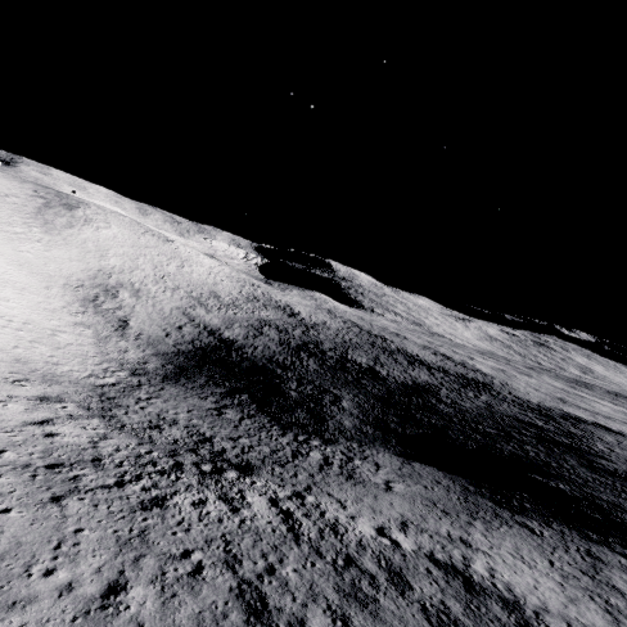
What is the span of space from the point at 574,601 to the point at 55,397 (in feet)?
103

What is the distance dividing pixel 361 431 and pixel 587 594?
25014 millimetres

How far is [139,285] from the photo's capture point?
7337 centimetres

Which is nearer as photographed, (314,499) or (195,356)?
(314,499)

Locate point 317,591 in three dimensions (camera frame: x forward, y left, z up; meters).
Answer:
(12.74, -0.19, -8.29)

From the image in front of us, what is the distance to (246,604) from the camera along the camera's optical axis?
11.3 meters

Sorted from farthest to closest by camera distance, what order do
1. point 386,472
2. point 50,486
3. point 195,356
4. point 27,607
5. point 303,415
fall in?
point 195,356 > point 303,415 > point 386,472 > point 50,486 > point 27,607

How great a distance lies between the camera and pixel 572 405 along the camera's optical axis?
253 feet

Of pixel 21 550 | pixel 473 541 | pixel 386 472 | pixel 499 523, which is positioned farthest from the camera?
pixel 386 472

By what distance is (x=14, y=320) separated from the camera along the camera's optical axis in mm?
44051

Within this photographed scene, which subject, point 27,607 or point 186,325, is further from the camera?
point 186,325

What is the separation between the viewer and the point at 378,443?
123ft

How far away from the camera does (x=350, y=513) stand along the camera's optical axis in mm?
20564

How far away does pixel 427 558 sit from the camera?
55.5 feet

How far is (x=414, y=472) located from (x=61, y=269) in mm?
59859

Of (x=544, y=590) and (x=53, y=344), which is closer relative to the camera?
(x=544, y=590)

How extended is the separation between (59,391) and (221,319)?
1705 inches

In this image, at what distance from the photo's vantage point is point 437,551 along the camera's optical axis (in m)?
17.8

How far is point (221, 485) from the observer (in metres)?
20.8

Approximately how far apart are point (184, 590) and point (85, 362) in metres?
38.1

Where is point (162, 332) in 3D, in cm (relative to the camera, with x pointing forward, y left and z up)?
(6242, 2193, -264)

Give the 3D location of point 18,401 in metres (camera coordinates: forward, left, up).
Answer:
(25.88, 17.28, -5.14)

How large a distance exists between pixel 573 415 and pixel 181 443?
62.3 meters
